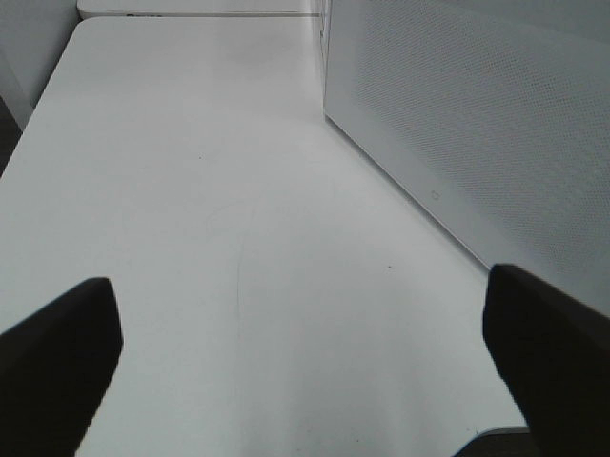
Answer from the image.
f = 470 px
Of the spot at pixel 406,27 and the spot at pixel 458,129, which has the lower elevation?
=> The spot at pixel 458,129
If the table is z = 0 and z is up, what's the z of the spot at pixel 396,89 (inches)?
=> 4.0 in
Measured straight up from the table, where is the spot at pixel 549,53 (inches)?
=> 7.7 in
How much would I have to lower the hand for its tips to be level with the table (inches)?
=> 9.0 in
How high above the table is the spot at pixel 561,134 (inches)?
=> 6.1 in
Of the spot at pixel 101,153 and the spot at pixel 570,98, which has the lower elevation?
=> The spot at pixel 101,153
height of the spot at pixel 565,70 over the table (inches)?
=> 7.5 in
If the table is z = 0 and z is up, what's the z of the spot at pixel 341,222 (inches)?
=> 0.0 in
